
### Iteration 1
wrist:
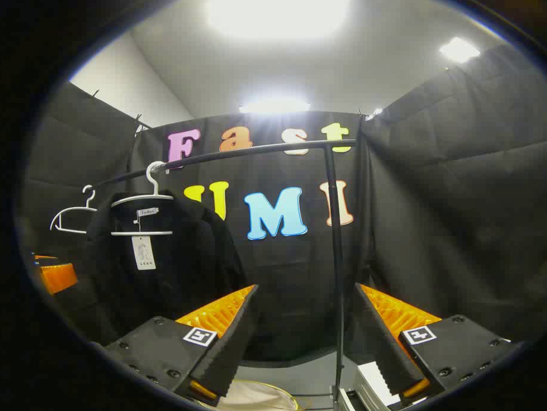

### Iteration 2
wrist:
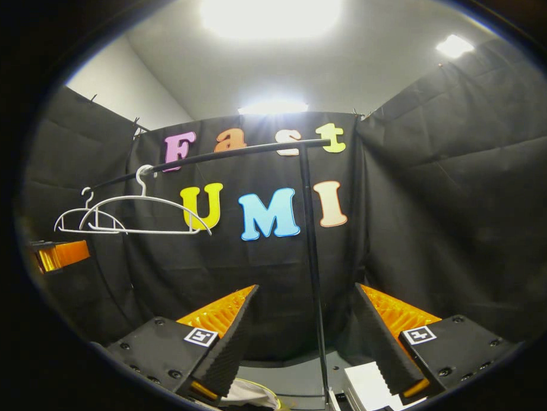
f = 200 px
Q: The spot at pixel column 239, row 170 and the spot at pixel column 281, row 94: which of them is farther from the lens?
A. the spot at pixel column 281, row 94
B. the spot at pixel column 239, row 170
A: A
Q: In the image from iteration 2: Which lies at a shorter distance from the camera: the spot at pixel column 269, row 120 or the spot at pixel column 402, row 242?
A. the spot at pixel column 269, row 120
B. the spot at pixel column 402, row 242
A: B
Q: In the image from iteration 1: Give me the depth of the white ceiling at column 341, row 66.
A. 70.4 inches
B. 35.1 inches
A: A
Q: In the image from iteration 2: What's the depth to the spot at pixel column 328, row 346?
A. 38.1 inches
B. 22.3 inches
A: A
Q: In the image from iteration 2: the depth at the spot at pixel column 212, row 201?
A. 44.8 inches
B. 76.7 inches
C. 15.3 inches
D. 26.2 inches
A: A
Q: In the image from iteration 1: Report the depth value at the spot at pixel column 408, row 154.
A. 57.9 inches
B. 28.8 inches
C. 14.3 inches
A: B
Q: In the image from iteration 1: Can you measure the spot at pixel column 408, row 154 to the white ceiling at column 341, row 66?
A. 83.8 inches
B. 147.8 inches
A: A
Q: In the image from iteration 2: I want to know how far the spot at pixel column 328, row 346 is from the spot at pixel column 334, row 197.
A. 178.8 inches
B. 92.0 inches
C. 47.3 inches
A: C
